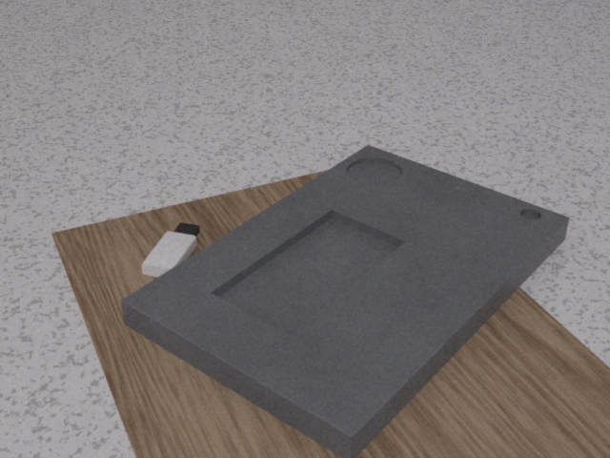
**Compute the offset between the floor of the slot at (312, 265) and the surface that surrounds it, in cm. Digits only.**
0.6

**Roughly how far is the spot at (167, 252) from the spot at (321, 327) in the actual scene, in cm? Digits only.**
11.1

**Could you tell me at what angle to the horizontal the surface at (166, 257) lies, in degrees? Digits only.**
0

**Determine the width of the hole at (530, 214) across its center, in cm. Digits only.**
1.2

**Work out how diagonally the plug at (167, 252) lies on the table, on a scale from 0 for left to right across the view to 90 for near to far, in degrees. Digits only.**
74

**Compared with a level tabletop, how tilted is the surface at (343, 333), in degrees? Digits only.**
0

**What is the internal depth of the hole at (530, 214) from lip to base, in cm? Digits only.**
0.4

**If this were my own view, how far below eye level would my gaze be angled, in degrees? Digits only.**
34

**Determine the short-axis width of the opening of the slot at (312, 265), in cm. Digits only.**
5.1

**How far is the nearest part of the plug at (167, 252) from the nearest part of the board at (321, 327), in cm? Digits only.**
0.8

